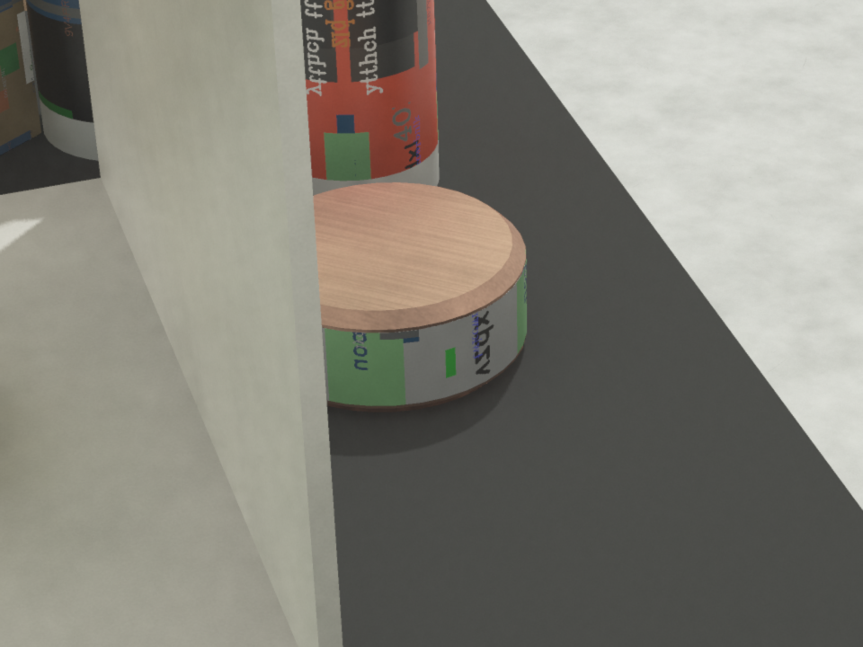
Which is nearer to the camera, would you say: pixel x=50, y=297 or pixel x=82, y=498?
pixel x=82, y=498

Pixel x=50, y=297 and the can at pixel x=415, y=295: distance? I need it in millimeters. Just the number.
131

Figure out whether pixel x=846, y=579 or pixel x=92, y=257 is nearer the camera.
pixel x=846, y=579

